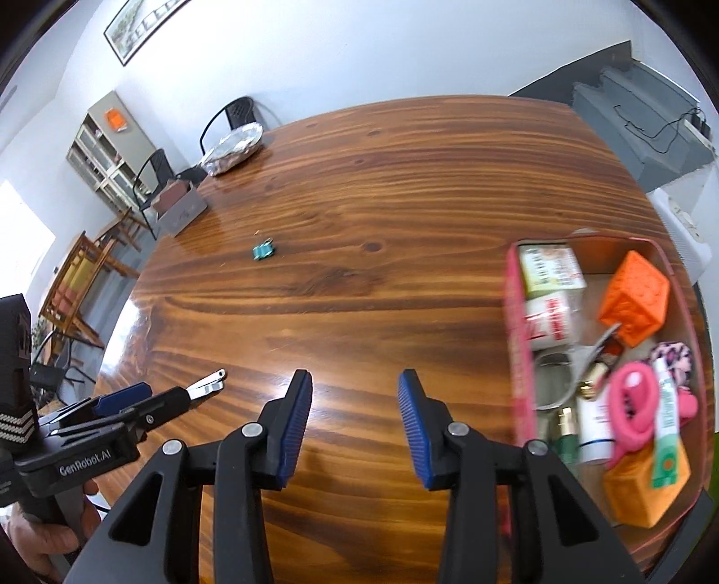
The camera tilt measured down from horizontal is 53°.
